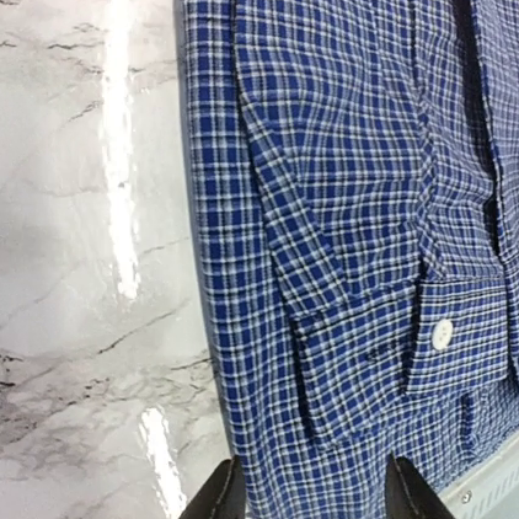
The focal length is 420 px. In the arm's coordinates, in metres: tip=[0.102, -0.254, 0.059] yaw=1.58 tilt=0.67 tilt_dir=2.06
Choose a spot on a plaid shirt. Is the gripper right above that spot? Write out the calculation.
Plaid shirt: at (390, 153)
Where the gripper would land: (240, 413)
Offset right in the image ≈ 0.058 m
Offset up in the image ≈ 0.083 m
Image right, in the arm's axes = (cos(yaw), sin(yaw)) = (cos(1.58), sin(1.58)) = (-0.009, 1.000)
Image up, in the arm's axes = (-sin(yaw), cos(yaw)) = (-1.000, -0.009)
Move = offset right × image right + offset up × image up = 0.058 × (-0.009, 1.000) + 0.083 × (-1.000, -0.009) = (-0.084, 0.057) m
New position = tip + move = (0.102, -0.254) + (-0.084, 0.057) = (0.018, -0.197) m
Distance to move = √((-0.084)² + 0.057²) = 0.102 m
Lined up (within 0.02 m)? 0.102 ≥ 0.02, so no
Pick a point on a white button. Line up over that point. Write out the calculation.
White button: at (444, 328)
Where the gripper would land: (240, 413)
Offset right in the image ≈ 0.082 m
Offset up in the image ≈ 0.016 m
Image right, in the arm's axes = (cos(yaw), sin(yaw)) = (cos(1.58), sin(1.58)) = (-0.009, 1.000)
Image up, in the arm's axes = (-sin(yaw), cos(yaw)) = (-1.000, -0.009)
Move = offset right × image right + offset up × image up = 0.082 × (-0.009, 1.000) + 0.016 × (-1.000, -0.009) = (-0.017, 0.082) m
New position = tip + move = (0.102, -0.254) + (-0.017, 0.082) = (0.085, -0.172) m
Distance to move = √((-0.017)² + 0.082²) = 0.084 m
Already lined up (within 0.02 m)? 0.084 ≥ 0.02, so no
